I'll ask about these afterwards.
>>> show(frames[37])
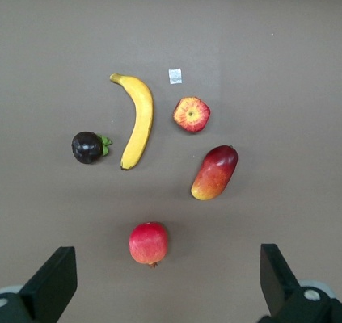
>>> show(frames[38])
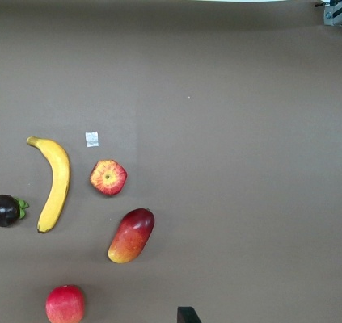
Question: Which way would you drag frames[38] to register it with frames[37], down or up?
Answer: up

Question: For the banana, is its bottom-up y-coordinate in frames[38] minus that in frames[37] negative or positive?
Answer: negative

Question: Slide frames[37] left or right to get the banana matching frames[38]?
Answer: left

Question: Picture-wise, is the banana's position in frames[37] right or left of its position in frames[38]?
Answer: right

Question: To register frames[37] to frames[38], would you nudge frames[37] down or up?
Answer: down

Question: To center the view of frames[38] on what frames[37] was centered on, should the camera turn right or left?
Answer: left

